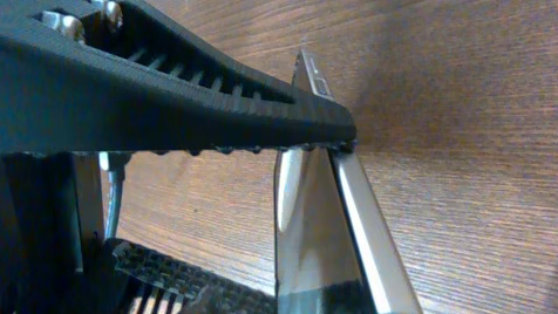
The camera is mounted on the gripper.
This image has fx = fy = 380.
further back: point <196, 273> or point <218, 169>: point <218, 169>
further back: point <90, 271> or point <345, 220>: point <90, 271>
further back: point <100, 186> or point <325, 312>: point <100, 186>
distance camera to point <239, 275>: 273 mm
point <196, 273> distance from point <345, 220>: 87 mm
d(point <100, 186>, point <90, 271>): 30 mm
